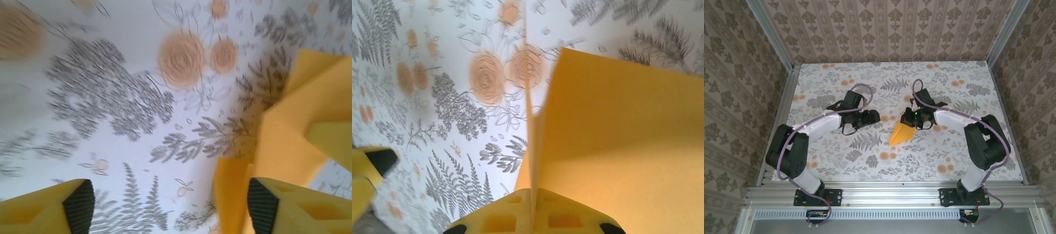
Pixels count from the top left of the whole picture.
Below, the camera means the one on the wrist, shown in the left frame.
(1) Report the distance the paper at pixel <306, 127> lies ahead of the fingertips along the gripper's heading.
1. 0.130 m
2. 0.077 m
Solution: 2
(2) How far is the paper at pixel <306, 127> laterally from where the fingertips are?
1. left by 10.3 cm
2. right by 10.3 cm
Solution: 2
